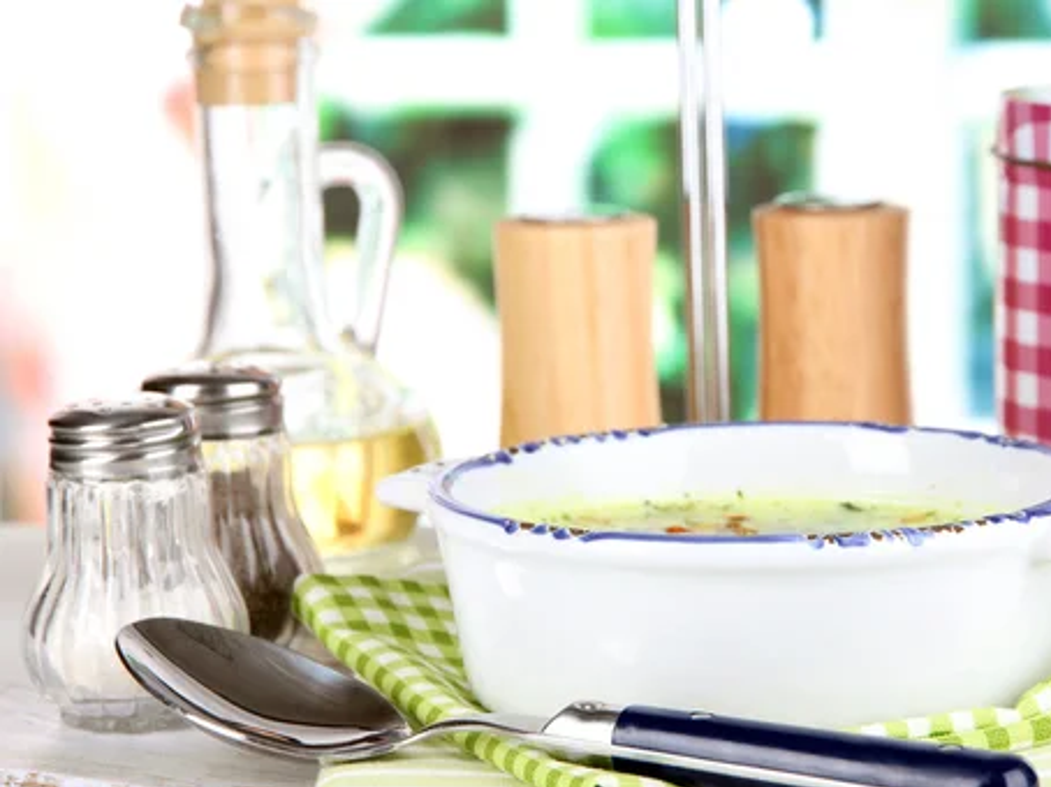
Question: At what distance from the camera does the surface at x=285, y=723 appear?
Answer: About 880 mm.

Question: Tell me the distance from the viewpoint to the glass salt shaker at x=121, y=554.
Answer: The camera is 939 mm from the glass salt shaker at x=121, y=554.

Question: What's the distance from my viewpoint to the surface at x=799, y=276?
Answer: The camera is 1121 mm from the surface at x=799, y=276.

Question: Let me know the depth of the surface at x=584, y=737.
Answer: Its depth is about 830 mm.

Question: Estimate how far from the lens the surface at x=818, y=630 is.
Answer: It's roughly 835 mm from the lens.

Question: I need the actual distance from the glass salt shaker at x=121, y=554 to the surface at x=799, y=276, not the on-screen one.
Answer: Roughly 274 mm.

